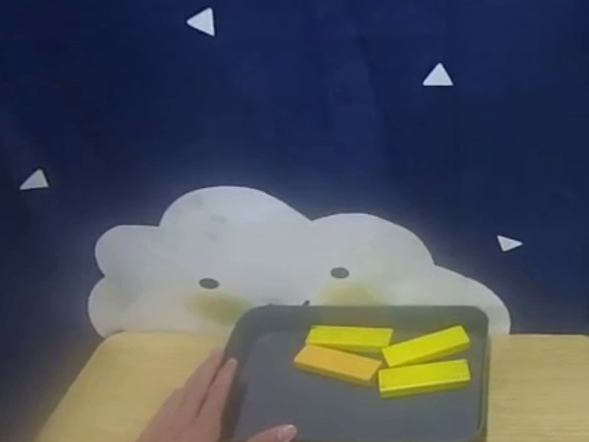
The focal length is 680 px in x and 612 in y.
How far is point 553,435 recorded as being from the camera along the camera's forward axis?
58.8 centimetres

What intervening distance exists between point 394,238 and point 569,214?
0.566 feet

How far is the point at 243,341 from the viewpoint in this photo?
782 millimetres

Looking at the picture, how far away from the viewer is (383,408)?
0.661 m

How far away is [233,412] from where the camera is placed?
0.712 m

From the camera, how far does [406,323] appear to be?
75.0 centimetres

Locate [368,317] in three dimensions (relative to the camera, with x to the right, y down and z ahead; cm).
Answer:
(7.8, 11.8, 75.8)

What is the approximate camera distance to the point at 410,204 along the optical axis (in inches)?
25.27

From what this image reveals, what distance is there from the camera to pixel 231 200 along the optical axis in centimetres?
66.4

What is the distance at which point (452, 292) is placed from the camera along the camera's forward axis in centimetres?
70.1

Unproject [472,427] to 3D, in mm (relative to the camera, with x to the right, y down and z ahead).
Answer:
(161, 216, 619)

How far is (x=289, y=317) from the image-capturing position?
0.784 meters

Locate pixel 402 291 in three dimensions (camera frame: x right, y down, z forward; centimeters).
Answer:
(11.0, 8.3, 72.0)

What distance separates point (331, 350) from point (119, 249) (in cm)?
23.9
